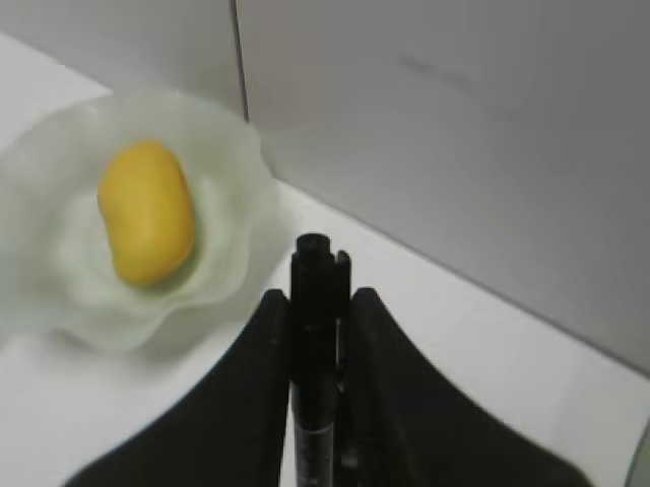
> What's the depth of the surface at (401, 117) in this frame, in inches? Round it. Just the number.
12
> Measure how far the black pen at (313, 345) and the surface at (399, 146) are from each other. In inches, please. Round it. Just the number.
9
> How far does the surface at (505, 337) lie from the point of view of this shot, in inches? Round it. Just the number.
14
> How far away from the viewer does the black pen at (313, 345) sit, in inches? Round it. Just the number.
5
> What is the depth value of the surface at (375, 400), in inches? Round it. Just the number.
3
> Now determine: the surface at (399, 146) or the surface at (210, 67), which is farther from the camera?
surface at (210, 67)
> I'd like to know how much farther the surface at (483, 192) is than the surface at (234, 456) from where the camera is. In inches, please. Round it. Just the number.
10
